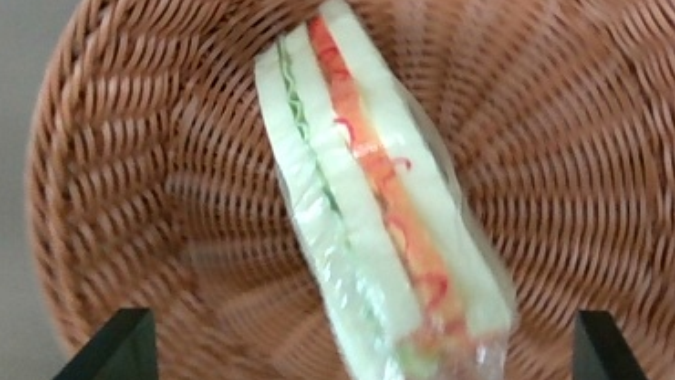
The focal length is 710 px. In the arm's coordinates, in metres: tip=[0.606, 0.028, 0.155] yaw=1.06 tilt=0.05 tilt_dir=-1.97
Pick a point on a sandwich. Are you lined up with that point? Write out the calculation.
Sandwich: at (380, 212)
Where the gripper would land: (389, 238)
Error right in the image ≈ -0.004 m
Error up in the image ≈ 0.005 m
Image right, in the arm's axes = (cos(yaw), sin(yaw)) = (cos(1.06), sin(1.06)) = (0.489, 0.872)
Image up, in the arm's axes = (-sin(yaw), cos(yaw)) = (-0.872, 0.489)
Move = error right * image right + error up * image up = -0.004 * (0.489, 0.872) + 0.005 * (-0.872, 0.489) = (-0.006, -0.001) m
Target = tip + move = (0.606, 0.028) + (-0.006, -0.001) = (0.600, 0.027) m
Distance to move = sqrt((-0.006)^2 + (-0.001)^2) = 0.006 m
Lined up (within 0.02 m)? 0.006 < 0.02, so yes
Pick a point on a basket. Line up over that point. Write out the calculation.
Basket: at (655, 103)
Where the gripper would land: (389, 238)
Error right in the image ≈ 0.102 m
Error up in the image ≈ 0.024 m
Image right, in the arm's axes = (cos(yaw), sin(yaw)) = (cos(1.06), sin(1.06)) = (0.489, 0.872)
Image up, in the arm's axes = (-sin(yaw), cos(yaw)) = (-0.872, 0.489)
Move = error right * image right + error up * image up = 0.102 * (0.489, 0.872) + 0.024 * (-0.872, 0.489) = (0.029, 0.101) m
Target = tip + move = (0.606, 0.028) + (0.029, 0.101) = (0.635, 0.129) m
Distance to move = sqrt(0.029^2 + 0.101^2) = 0.105 m
Lined up before moving (within 0.02 m)? 0.105 >= 0.02, so no
